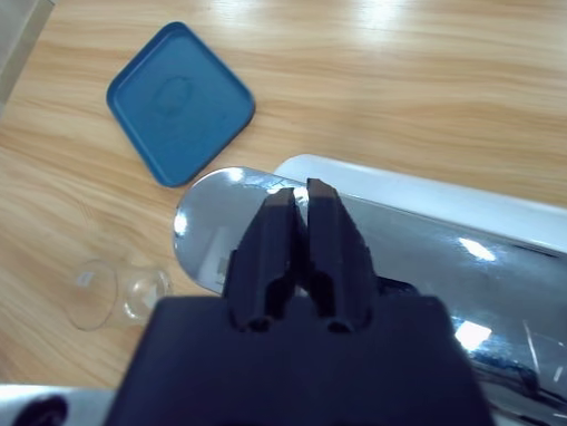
<question>I want to know how far pixel (373, 42) is from the camera. [cm]</question>
<answer>36.7 cm.</answer>
<question>depth of pixel (299, 36)
[cm]</question>
<answer>40.6 cm.</answer>
<question>distance from camera to pixel (79, 58) (cm)?</question>
<answer>55.6 cm.</answer>
<question>How distant is pixel (373, 42) from pixel (299, 36) (cm)?</question>
<answer>9.3 cm.</answer>
